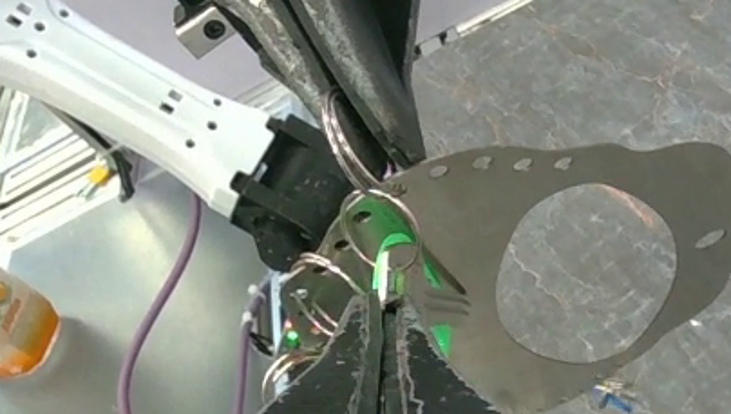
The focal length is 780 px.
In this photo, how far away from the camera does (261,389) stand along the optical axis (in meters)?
0.591

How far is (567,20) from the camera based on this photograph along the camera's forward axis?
2.219 ft

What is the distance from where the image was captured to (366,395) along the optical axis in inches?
3.76

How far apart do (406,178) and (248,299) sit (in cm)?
52.1

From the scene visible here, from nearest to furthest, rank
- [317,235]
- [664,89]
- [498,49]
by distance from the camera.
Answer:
[317,235] < [664,89] < [498,49]

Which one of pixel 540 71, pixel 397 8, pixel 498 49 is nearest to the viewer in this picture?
pixel 397 8

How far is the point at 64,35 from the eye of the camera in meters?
0.491

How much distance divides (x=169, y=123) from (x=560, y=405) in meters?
0.296

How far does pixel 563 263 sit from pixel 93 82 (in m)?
0.326

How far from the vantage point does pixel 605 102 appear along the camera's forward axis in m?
0.599

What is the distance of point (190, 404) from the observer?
619 millimetres

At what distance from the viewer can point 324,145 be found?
1.709 ft

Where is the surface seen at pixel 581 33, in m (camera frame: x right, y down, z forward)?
(0.183, -0.147, 0.657)

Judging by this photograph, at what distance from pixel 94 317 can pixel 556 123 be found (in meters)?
0.460

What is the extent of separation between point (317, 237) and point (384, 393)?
1.326 feet

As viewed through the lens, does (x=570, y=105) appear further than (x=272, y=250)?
Yes

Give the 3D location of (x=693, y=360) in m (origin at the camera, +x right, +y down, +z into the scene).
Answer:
(0.192, 0.090, 0.446)

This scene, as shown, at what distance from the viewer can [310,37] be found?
15.4cm

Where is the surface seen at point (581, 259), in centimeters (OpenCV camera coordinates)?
(14.6, 3.5, 52.3)

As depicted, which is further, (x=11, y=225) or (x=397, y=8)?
(x=11, y=225)

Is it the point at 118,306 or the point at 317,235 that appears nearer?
the point at 317,235

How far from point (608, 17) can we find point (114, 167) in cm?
53.3

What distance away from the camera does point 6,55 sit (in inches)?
18.80
